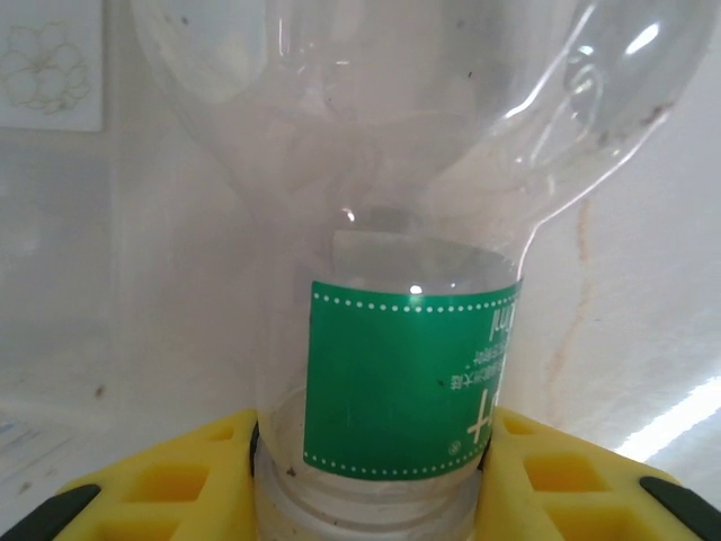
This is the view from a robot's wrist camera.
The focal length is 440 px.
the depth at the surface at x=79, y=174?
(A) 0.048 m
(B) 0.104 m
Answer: B
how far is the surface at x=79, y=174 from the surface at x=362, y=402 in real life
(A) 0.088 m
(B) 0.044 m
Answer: A
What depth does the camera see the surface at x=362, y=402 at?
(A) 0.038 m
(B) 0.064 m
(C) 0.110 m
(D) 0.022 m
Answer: B
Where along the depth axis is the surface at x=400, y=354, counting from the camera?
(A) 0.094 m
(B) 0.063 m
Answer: B
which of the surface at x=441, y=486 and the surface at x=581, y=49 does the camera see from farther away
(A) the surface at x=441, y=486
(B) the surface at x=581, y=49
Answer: B
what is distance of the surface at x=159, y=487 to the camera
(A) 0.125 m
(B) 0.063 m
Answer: B
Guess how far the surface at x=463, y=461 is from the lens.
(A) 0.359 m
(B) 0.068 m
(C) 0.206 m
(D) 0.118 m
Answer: B
